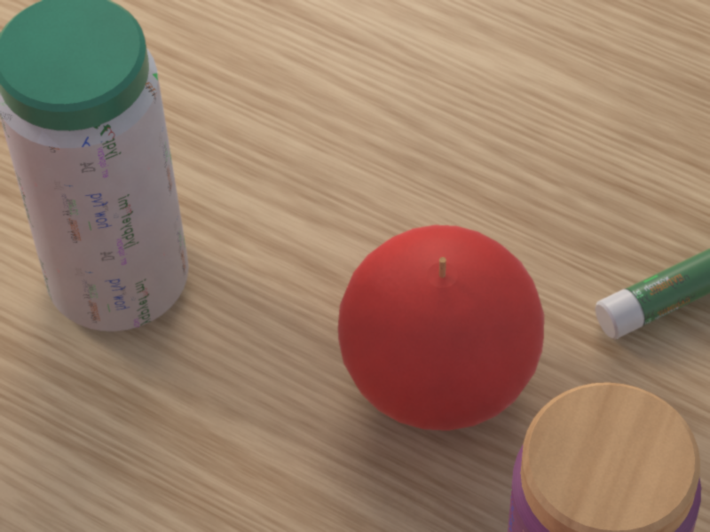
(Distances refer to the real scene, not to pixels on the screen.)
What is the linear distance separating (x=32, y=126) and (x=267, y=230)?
161 mm

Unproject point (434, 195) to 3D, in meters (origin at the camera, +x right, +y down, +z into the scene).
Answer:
(0.034, -0.031, 0.867)

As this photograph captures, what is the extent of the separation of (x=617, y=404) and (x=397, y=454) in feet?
0.523

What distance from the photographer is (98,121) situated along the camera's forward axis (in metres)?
0.716

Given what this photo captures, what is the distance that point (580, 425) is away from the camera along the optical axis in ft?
2.139

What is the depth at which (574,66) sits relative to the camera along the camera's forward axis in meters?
0.906

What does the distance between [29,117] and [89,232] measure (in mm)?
66

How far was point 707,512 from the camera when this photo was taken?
77.9cm

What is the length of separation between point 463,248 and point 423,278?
2.2 cm

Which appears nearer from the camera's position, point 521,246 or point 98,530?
point 98,530

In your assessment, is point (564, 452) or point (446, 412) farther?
point (446, 412)

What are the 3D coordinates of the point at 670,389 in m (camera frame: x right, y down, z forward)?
(0.128, 0.050, 0.810)

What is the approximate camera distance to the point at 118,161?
736 mm

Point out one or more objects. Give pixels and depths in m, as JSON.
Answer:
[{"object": "jar", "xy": [93, 161], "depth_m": 0.730}]

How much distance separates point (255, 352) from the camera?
32.47 inches

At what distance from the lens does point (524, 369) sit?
76.4 cm

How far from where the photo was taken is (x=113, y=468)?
796mm

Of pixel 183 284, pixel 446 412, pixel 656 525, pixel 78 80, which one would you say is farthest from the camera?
pixel 183 284
